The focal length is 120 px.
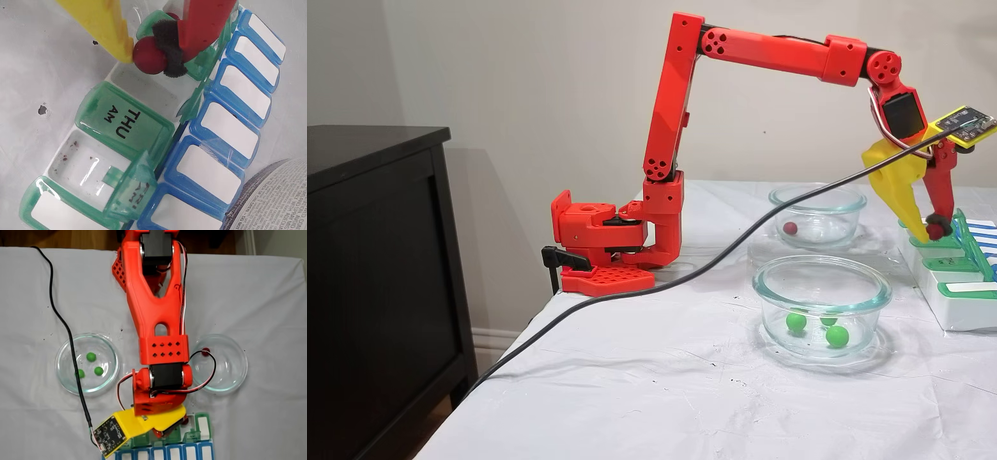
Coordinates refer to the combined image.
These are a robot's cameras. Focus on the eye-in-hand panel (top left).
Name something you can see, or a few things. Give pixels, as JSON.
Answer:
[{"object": "box", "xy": [144, 91]}, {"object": "shut THU AM lid", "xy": [122, 122]}, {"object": "dark red ball", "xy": [149, 57]}]

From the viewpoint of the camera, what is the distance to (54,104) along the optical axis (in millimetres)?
126
